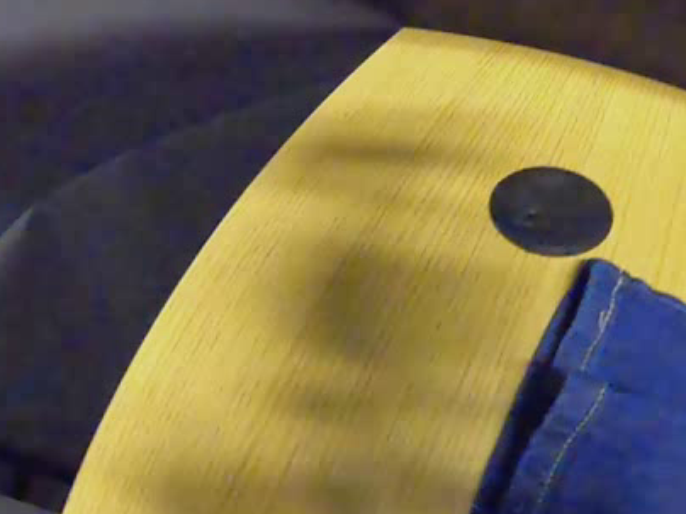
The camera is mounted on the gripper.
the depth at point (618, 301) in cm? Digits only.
19.0

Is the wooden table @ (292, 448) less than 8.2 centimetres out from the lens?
no

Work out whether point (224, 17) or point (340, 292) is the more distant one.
point (224, 17)

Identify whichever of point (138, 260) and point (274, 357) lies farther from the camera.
point (138, 260)

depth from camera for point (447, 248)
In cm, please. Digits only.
22.5

